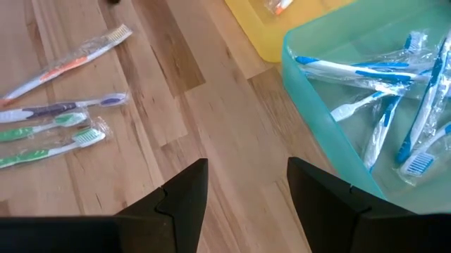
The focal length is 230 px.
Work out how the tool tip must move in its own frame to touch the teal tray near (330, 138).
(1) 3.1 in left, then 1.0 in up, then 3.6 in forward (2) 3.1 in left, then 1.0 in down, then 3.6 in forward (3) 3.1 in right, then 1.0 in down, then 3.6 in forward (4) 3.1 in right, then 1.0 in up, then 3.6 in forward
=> 3
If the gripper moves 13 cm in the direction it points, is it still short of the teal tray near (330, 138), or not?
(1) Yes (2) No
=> 2
